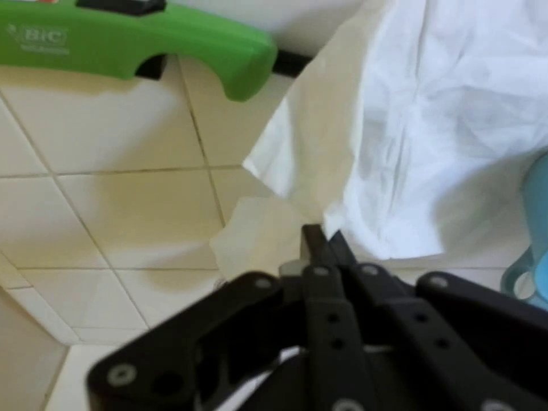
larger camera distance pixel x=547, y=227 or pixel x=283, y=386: Pixel x=547, y=227.
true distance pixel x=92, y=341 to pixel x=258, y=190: 323 mm.
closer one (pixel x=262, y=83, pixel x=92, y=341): Pixel x=262, y=83.
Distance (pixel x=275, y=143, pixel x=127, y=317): 328 mm.
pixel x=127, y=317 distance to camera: 425 mm.
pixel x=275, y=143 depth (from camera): 173 mm.
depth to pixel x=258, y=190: 281 mm.
